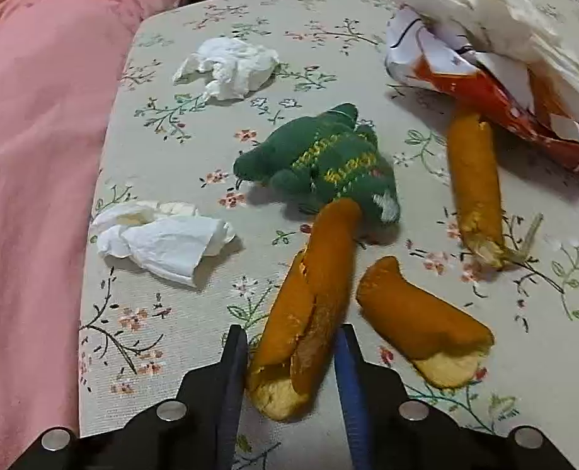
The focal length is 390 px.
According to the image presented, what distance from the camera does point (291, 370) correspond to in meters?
0.115

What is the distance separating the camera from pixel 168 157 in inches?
7.53

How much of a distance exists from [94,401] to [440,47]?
0.205m

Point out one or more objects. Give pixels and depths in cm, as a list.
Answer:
- torn red wrapper [529, 114]: 13.8 cm
- orange peel [309, 309]: 12.2 cm

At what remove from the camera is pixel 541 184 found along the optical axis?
0.156 meters

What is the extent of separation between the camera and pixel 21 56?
0.226 m

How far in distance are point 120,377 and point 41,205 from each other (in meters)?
0.095

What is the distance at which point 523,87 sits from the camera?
13.3 cm

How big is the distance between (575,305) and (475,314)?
0.046 meters

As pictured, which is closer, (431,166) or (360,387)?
(360,387)

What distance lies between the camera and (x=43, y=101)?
0.206 meters

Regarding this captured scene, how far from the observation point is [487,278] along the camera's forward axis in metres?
0.134

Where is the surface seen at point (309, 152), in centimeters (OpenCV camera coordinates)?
(0.8, -3.2, 15.1)

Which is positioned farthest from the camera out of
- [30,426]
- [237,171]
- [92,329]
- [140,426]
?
[237,171]

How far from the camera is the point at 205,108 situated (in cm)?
21.1

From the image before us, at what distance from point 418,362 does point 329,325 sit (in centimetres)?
3.2

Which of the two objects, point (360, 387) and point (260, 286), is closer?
point (360, 387)

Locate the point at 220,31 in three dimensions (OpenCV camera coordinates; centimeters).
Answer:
(-5.4, -15.9, 27.1)
